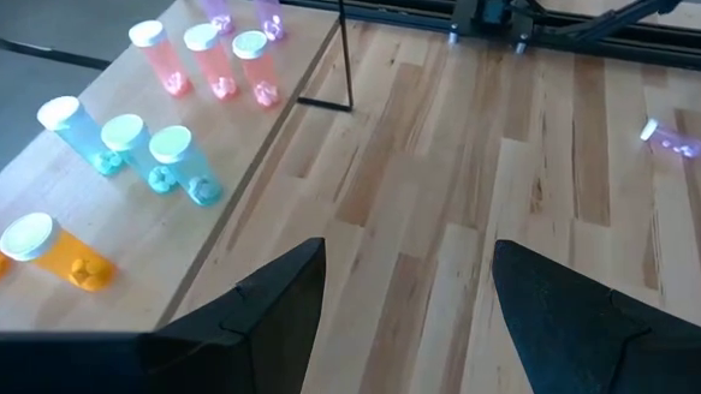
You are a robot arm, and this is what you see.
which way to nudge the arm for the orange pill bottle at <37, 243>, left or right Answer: left
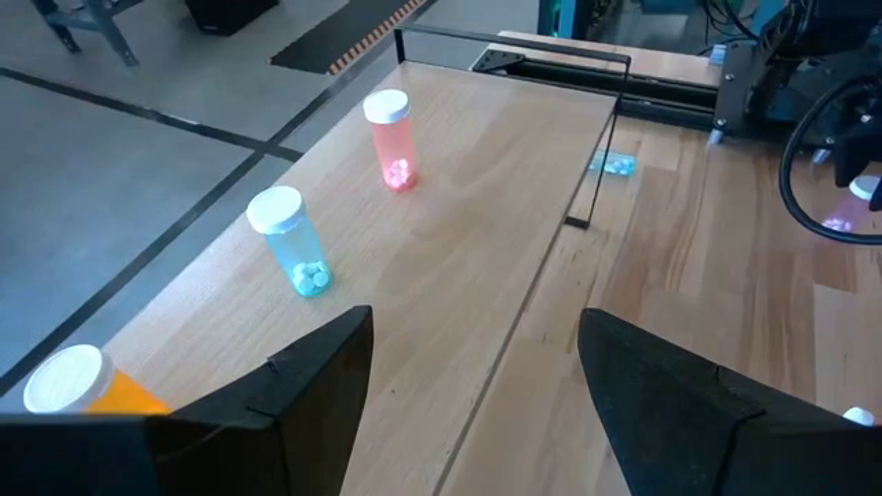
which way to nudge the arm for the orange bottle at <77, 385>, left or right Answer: left
